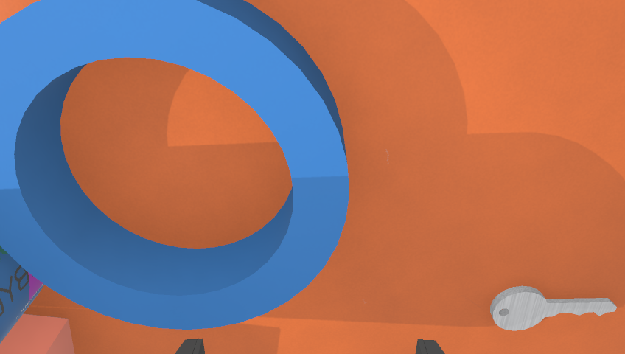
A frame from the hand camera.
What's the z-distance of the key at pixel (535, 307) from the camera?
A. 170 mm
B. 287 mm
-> A. 170 mm
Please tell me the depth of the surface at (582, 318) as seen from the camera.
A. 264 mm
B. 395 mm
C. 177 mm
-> C. 177 mm
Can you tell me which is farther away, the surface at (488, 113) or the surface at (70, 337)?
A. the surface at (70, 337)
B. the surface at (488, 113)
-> A. the surface at (70, 337)
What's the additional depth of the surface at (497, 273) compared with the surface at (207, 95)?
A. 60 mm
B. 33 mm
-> B. 33 mm
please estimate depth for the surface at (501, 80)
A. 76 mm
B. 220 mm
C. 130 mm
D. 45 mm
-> C. 130 mm
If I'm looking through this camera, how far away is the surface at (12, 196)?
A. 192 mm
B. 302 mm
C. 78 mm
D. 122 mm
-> D. 122 mm
